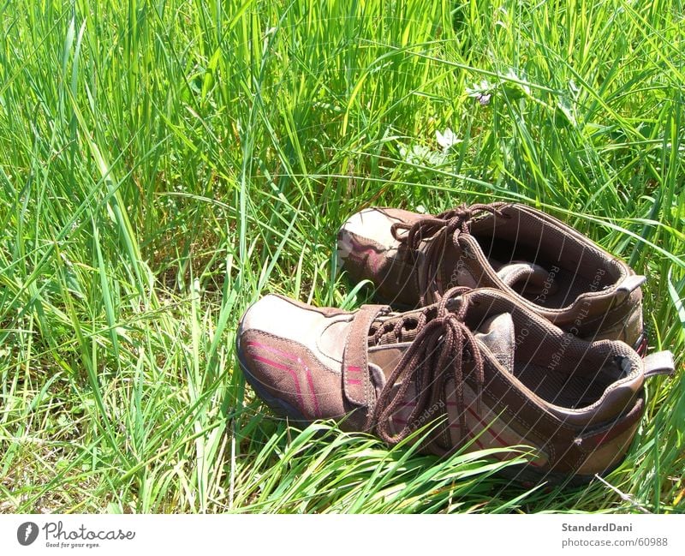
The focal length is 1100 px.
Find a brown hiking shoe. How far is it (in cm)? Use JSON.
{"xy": [452, 377], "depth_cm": 69.5}
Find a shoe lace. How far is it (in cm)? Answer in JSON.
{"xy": [429, 366], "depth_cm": 70.7}
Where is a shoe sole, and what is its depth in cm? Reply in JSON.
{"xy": [513, 471], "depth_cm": 70.2}
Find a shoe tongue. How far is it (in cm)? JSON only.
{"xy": [499, 338], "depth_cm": 68.3}
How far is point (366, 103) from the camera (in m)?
0.89
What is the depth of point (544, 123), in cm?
82.2
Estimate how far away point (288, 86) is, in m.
0.87
